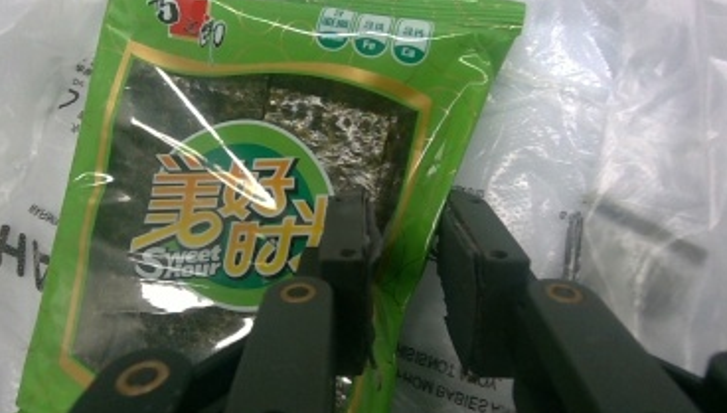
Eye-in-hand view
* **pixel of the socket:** not in the image
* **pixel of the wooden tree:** not found
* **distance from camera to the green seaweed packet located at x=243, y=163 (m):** 0.111
